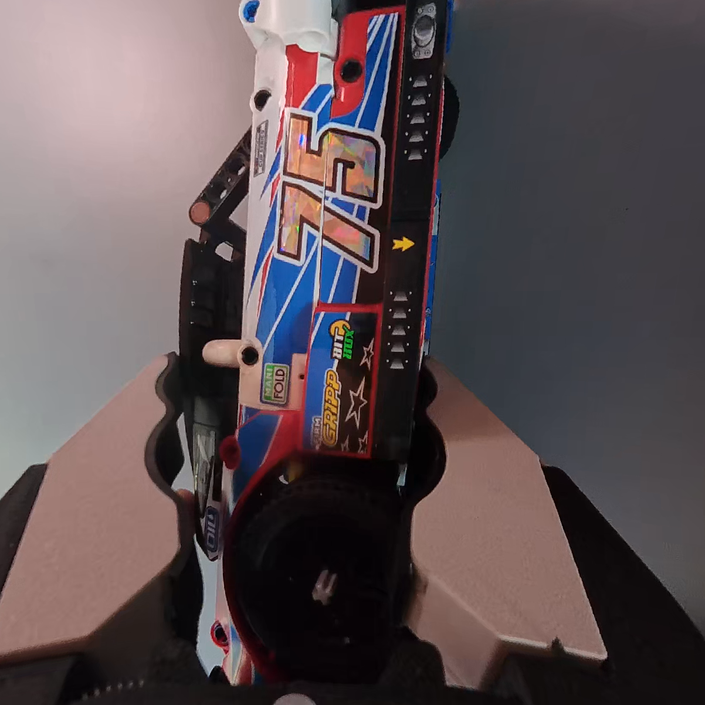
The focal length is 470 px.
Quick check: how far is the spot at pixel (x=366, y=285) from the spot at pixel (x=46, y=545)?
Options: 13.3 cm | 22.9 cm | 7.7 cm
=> 7.7 cm
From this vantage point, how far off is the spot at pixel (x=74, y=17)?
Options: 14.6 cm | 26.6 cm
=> 26.6 cm
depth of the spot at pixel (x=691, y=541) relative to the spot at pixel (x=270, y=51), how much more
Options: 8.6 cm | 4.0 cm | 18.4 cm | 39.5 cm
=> 8.6 cm
